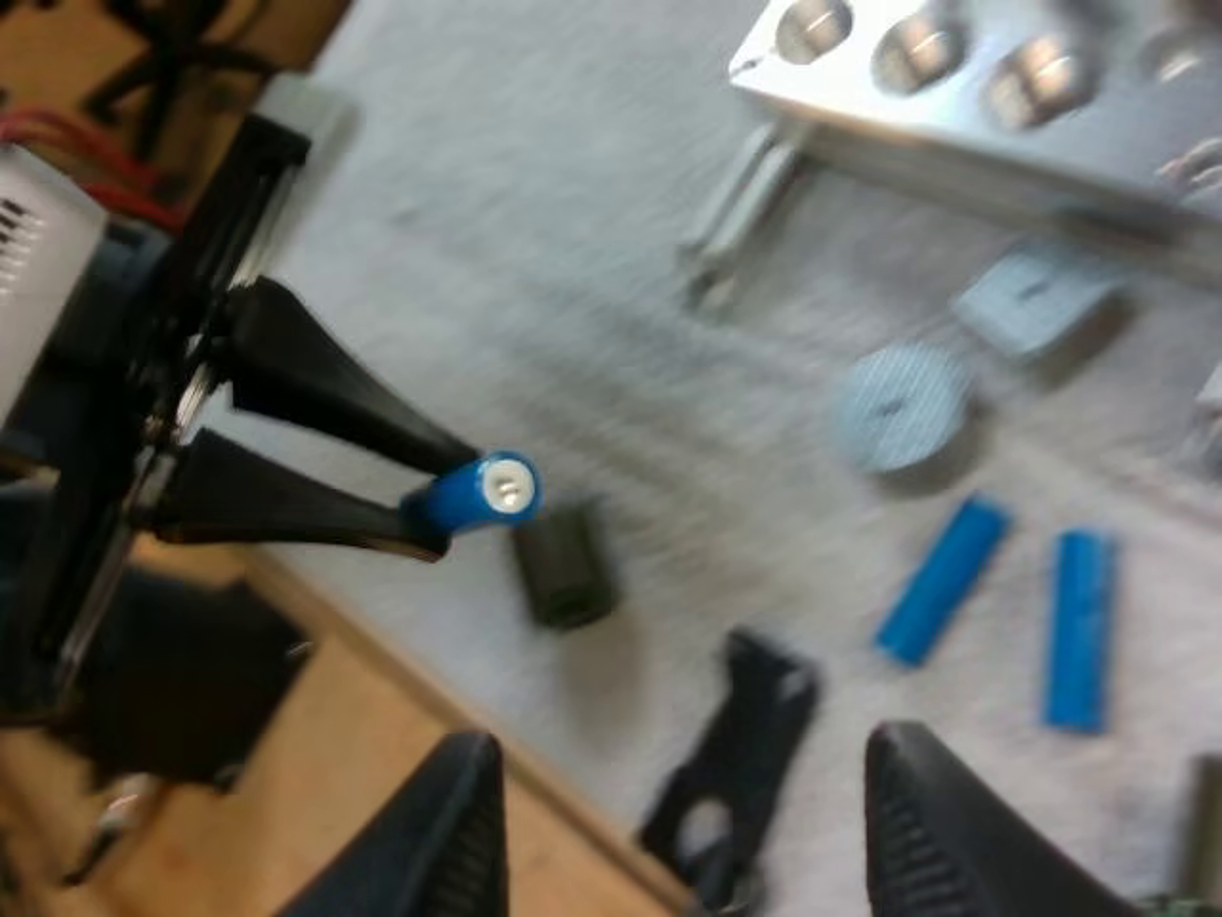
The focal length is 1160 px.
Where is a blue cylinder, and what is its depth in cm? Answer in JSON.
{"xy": [957, 562], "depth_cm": 39.6}
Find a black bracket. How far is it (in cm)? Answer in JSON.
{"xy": [736, 768], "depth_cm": 41.4}
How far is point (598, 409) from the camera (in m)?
0.525
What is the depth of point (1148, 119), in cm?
37.1
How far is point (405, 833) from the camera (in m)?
0.087
